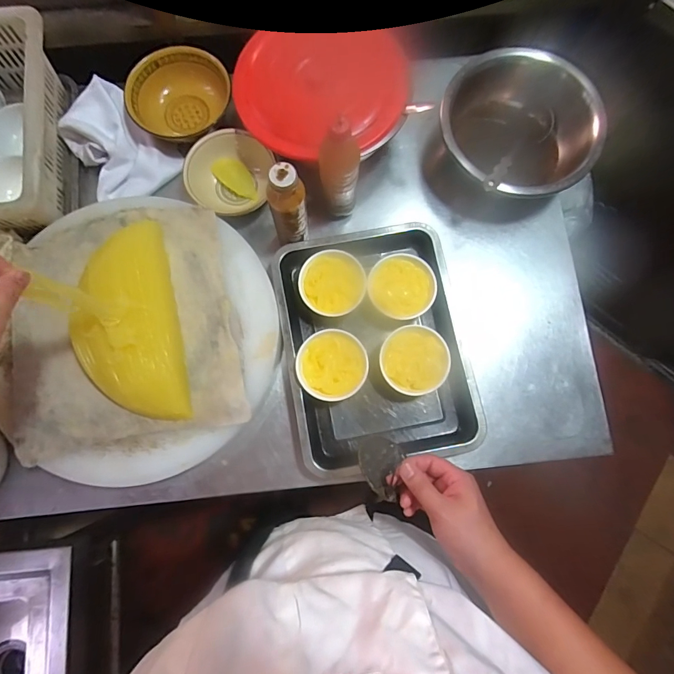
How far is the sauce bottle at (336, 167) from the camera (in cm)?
62.7
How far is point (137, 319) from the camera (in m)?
0.56
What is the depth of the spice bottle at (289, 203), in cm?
62.3
